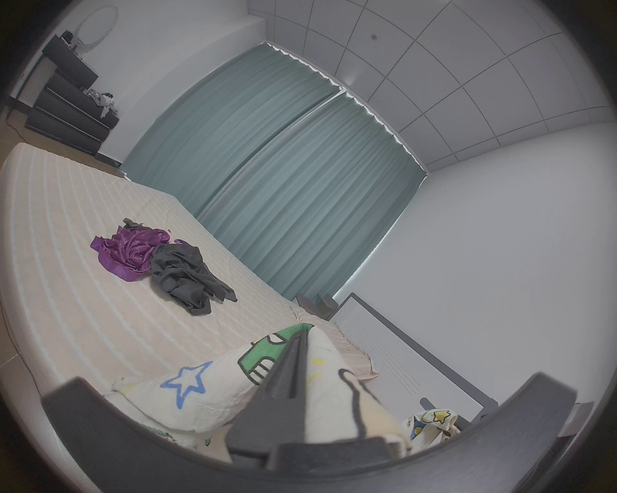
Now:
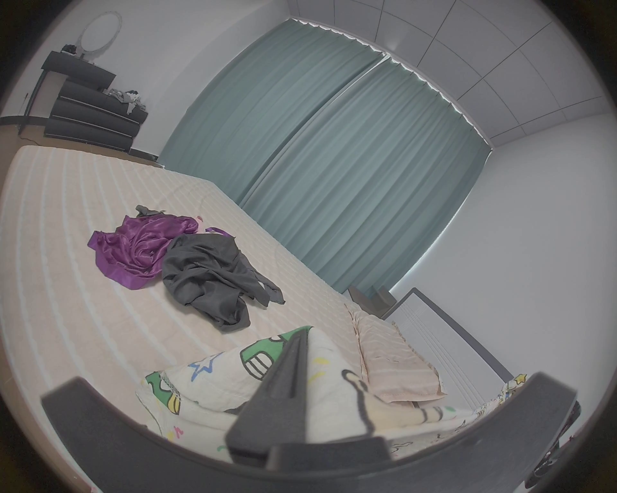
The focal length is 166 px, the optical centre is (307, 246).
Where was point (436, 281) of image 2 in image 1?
[369, 286]
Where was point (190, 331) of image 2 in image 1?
[170, 312]
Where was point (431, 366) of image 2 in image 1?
[365, 353]
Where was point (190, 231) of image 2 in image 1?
[164, 241]
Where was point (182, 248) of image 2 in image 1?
[163, 253]
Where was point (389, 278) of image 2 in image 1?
[332, 286]
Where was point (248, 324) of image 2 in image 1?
[209, 311]
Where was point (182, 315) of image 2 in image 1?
[163, 301]
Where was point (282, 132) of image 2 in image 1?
[241, 154]
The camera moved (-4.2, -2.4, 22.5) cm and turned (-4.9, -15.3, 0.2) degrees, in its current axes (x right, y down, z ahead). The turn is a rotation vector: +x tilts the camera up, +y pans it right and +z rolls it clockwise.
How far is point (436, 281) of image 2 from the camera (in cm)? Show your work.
In image 1: (369, 286)
Lens distortion: too large to triangulate
Estimated depth ≈ 110.0 cm
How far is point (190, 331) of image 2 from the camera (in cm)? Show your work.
In image 1: (170, 312)
Lens distortion: too large to triangulate
Estimated depth ≈ 30.1 cm
